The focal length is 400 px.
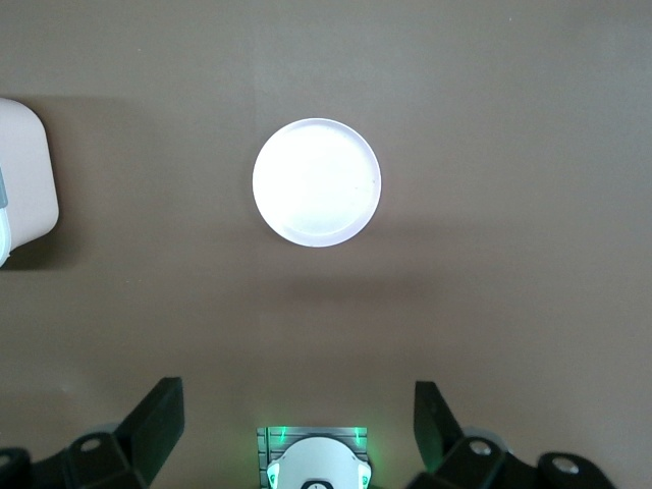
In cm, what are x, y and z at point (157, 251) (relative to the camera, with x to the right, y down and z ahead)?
(-26.8, 0.7, 61.6)

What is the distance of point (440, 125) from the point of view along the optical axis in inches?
22.12

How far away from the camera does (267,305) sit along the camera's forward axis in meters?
0.637

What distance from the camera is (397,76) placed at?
546 mm

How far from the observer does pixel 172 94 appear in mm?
555

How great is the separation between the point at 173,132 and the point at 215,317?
293mm

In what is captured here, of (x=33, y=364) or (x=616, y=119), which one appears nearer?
(x=616, y=119)

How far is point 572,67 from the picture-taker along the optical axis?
540mm

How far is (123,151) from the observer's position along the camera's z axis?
57.7 centimetres

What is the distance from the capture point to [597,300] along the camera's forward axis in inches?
24.71

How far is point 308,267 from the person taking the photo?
24.37 inches

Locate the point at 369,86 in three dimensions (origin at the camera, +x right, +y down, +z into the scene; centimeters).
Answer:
(5.7, -22.4, 54.9)

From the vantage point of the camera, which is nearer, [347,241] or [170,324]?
[347,241]

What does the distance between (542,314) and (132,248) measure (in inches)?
26.09

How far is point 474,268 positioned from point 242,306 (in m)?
0.372

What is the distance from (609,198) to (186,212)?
637 mm

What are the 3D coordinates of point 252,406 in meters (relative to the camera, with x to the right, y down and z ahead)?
(-0.134, 0.281, 0.688)

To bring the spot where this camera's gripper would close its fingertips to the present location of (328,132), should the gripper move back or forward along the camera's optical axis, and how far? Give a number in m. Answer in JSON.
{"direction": "forward", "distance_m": 0.398}

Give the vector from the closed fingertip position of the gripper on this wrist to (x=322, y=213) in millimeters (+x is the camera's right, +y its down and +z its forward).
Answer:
(2, -109, 429)

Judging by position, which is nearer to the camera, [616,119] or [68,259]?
[616,119]

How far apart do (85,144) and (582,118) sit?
72.1cm

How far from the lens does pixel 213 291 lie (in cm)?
63.2

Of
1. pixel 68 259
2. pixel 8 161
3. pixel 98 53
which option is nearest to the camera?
pixel 8 161

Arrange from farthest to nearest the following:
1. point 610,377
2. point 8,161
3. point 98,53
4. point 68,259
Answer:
point 610,377
point 68,259
point 98,53
point 8,161

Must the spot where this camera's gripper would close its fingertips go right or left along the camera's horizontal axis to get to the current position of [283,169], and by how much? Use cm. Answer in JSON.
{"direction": "left", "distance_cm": 5.5}

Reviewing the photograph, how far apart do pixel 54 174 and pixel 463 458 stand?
2.231 ft

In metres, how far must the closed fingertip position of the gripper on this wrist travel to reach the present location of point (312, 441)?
0.598
